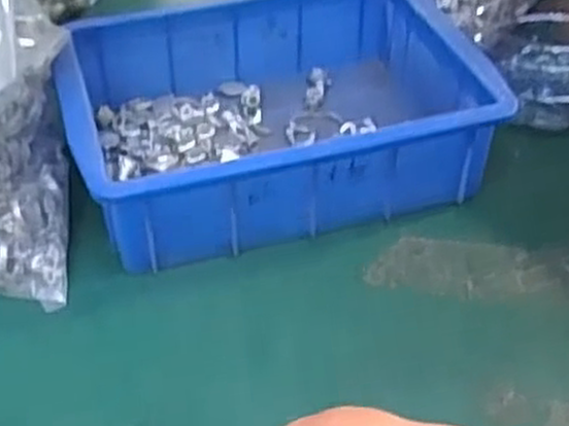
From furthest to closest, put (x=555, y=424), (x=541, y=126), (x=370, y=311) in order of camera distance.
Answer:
(x=541, y=126) → (x=370, y=311) → (x=555, y=424)

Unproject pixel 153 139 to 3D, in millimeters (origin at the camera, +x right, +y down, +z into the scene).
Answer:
(-86, -48, 529)

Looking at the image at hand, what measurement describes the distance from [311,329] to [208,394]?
65 millimetres

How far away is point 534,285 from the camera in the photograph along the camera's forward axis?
0.45m

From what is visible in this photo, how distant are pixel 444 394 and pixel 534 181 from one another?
173 mm

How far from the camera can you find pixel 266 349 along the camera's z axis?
0.42m

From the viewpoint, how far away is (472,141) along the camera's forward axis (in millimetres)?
465

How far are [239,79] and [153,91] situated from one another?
6.2 cm

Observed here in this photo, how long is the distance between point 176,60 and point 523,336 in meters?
0.29

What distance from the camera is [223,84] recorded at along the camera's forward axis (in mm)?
576

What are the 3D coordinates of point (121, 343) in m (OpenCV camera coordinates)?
(-0.085, 0.068, 0.424)

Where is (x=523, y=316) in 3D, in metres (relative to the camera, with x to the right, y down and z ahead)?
(0.124, 0.054, 0.436)

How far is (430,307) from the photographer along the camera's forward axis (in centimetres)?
44.2

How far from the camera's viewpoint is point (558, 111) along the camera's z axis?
54.7cm

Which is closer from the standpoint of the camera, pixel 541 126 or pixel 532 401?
pixel 532 401

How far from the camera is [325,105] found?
0.56 metres

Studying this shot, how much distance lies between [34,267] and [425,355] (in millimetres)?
214

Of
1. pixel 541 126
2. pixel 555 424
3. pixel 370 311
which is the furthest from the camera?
pixel 541 126

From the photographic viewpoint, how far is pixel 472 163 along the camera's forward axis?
48.1cm

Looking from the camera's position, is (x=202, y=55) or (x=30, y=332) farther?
(x=202, y=55)

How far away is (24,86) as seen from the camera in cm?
45.4

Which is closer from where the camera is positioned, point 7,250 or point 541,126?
point 7,250

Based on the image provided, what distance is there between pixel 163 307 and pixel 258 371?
68 millimetres
